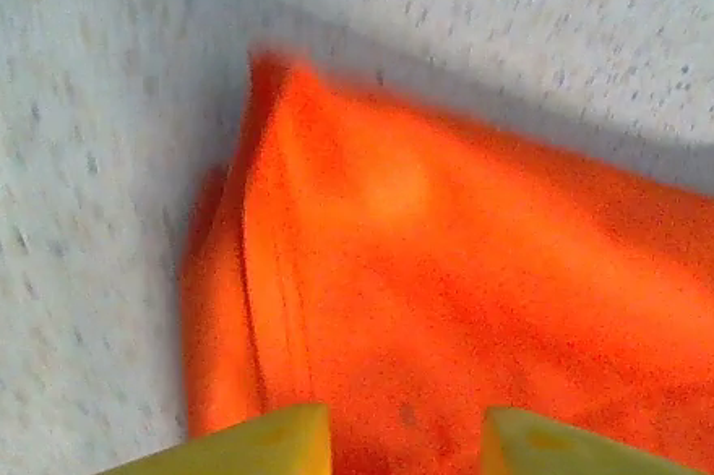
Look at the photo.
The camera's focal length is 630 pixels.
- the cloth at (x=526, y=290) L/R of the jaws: right
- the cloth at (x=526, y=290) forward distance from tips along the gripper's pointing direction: 140 millimetres
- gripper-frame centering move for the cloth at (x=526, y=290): 47 millimetres to the right, then 69 millimetres down
